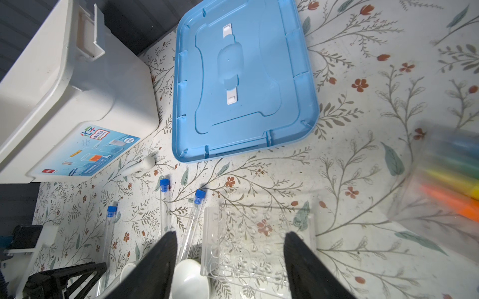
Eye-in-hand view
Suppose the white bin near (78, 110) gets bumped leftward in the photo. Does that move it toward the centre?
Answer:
no
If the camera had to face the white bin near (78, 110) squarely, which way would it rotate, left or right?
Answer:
left
